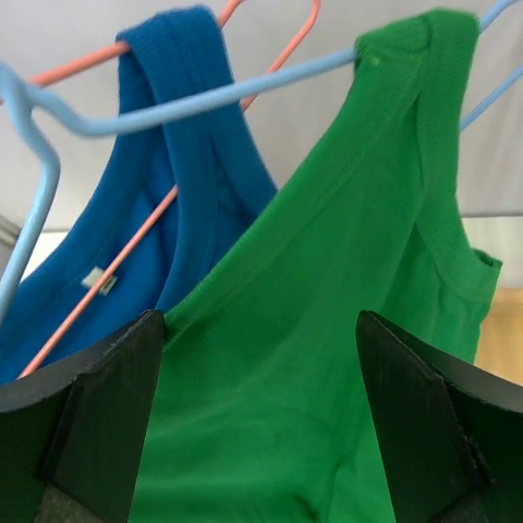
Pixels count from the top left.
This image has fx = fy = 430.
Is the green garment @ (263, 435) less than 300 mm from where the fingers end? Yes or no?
Yes.
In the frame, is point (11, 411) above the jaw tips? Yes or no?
No.
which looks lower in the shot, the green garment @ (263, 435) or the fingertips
The green garment @ (263, 435).
